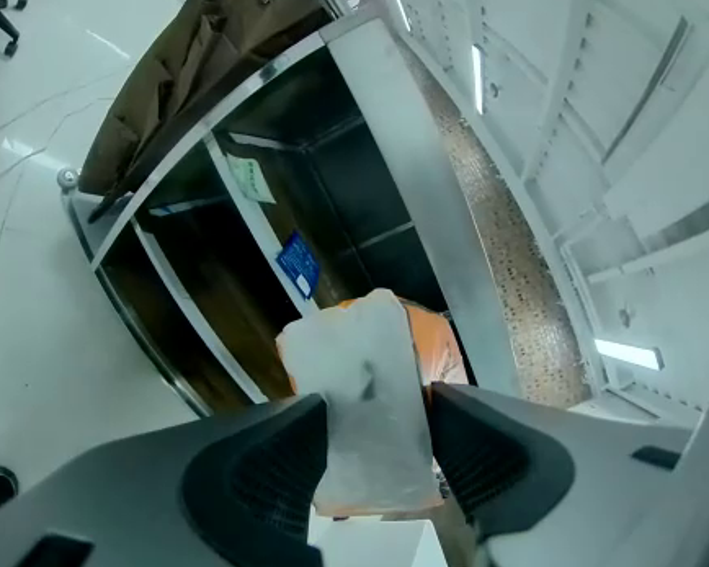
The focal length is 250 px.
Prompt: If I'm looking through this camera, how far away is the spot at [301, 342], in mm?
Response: 100mm

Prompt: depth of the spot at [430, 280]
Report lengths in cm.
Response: 81.6cm

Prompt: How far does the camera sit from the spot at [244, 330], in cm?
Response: 65.7cm

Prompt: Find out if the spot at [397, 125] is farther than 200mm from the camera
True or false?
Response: True

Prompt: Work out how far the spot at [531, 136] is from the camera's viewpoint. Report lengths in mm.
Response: 2459mm

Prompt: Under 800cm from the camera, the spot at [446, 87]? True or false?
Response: True

